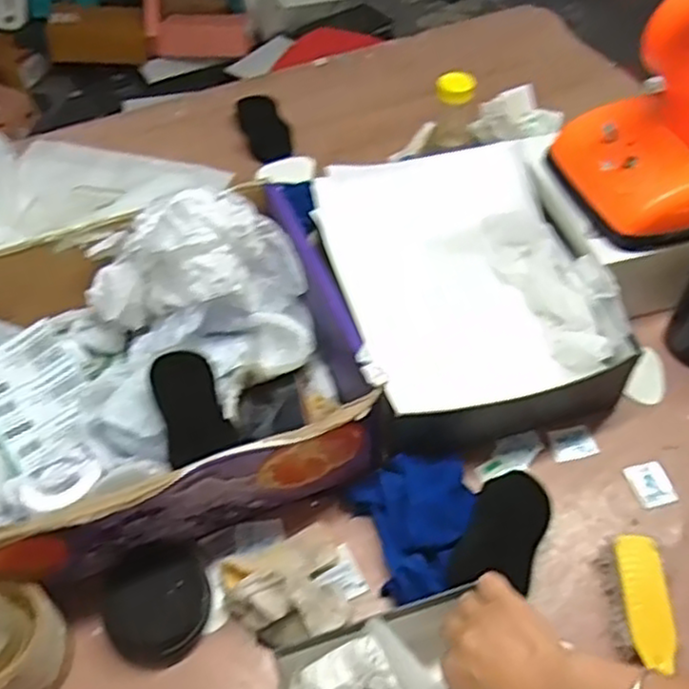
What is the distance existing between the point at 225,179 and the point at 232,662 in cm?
64.2

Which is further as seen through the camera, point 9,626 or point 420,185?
point 420,185

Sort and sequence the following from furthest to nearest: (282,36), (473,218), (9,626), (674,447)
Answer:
(282,36)
(473,218)
(674,447)
(9,626)

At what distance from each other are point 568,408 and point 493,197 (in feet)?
0.819

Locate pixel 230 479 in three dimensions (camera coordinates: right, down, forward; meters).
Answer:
(-0.097, 0.115, 0.626)

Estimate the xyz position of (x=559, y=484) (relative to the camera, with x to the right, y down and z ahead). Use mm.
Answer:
(214, 140, 727)

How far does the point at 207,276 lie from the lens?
0.686m

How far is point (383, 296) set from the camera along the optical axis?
81.0cm

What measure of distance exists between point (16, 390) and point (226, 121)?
0.552m

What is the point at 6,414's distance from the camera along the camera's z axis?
2.405 ft

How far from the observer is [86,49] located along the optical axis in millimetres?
2224

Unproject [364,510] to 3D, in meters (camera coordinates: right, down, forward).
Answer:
(0.019, 0.158, 0.693)

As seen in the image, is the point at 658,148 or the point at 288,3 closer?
the point at 658,148

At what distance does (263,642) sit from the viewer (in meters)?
0.633

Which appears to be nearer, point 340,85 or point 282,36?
point 340,85

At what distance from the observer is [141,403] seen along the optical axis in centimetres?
69.2

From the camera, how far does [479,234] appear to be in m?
0.821

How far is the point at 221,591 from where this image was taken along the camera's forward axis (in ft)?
2.165

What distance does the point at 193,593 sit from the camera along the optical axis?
64.1cm

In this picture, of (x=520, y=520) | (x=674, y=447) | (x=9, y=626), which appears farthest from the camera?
(x=674, y=447)

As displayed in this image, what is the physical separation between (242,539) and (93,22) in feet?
6.626

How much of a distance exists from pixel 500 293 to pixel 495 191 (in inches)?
4.73

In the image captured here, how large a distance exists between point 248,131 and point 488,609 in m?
0.758
